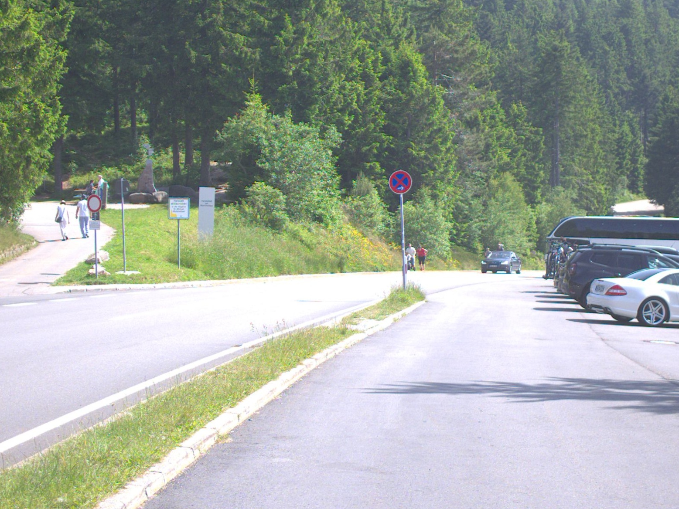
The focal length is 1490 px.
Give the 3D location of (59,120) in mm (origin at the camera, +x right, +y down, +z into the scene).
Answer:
(-8873, -4224, 47366)

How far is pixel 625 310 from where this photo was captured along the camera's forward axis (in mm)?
32303

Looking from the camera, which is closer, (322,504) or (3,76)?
(322,504)

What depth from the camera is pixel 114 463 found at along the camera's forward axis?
9154 millimetres

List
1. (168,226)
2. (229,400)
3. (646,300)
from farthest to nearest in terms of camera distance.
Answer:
(168,226)
(646,300)
(229,400)

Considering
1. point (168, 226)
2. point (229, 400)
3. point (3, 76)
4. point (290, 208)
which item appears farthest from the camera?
point (290, 208)

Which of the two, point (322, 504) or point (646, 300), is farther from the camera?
point (646, 300)

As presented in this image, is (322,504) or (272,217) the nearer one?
(322,504)

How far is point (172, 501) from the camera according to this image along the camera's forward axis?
859cm

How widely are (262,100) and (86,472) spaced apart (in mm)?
71094

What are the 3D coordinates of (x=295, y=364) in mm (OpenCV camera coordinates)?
(-477, 1201, 16370)

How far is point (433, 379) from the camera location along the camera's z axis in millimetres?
16647

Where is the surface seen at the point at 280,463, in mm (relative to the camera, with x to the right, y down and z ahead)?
(-401, 1411, 10151)

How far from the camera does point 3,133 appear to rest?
4725 cm

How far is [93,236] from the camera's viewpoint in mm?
62715

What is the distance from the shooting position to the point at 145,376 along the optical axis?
1597cm

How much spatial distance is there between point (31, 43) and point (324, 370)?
33360mm

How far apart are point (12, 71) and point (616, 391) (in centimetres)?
3593

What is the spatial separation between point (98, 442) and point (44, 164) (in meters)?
46.3

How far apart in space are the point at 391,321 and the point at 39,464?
19971 millimetres

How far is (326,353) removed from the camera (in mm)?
18375

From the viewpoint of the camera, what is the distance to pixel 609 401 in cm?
1466

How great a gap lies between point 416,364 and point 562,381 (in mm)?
2663
